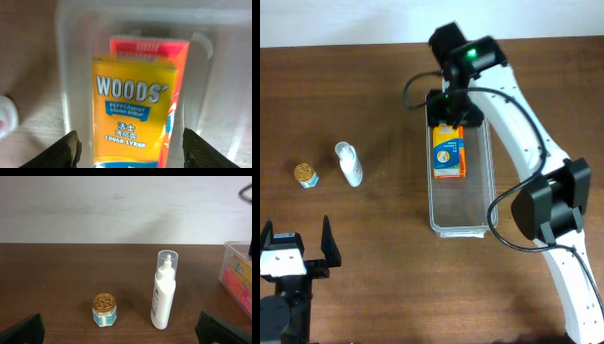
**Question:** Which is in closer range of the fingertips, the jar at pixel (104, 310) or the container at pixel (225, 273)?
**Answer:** The jar.

